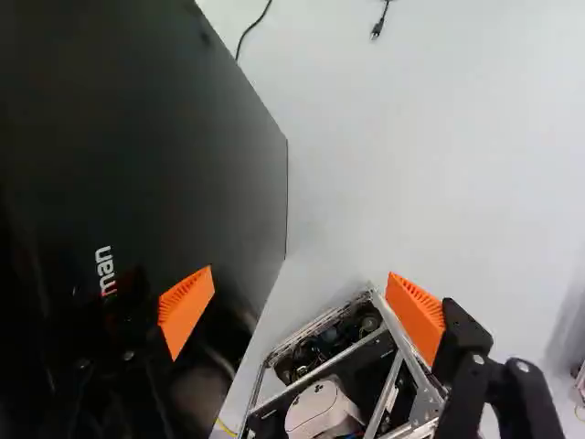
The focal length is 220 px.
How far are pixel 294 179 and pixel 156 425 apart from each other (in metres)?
0.813

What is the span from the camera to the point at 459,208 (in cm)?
82.5

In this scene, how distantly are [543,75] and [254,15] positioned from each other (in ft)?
3.333

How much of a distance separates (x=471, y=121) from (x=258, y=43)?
2.624 feet

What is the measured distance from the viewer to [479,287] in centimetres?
88.1

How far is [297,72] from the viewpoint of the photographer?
0.770 metres

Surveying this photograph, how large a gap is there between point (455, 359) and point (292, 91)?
0.889 metres

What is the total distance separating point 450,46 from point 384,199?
1.807ft

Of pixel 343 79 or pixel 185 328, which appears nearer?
pixel 185 328

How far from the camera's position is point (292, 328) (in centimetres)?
96.8

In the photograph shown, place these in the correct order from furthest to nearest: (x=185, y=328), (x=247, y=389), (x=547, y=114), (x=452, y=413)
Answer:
(x=247, y=389) > (x=547, y=114) > (x=185, y=328) > (x=452, y=413)

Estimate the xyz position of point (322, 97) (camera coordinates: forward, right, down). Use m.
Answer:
(0.781, 0.072, -0.476)

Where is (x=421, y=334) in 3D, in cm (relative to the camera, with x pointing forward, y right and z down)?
(13.0, 7.2, 6.2)

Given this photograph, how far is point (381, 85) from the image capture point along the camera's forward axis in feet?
2.488

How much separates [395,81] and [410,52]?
0.333ft

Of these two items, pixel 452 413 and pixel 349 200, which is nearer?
pixel 452 413

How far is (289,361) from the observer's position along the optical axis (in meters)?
0.853

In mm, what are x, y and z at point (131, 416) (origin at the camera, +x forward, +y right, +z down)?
(78, -63, 68)

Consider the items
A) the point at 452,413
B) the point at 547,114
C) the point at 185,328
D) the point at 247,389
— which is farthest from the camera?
the point at 247,389

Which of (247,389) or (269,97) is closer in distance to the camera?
(269,97)

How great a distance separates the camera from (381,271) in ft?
2.927

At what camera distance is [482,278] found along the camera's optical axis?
873mm

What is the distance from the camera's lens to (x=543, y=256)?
83.5cm
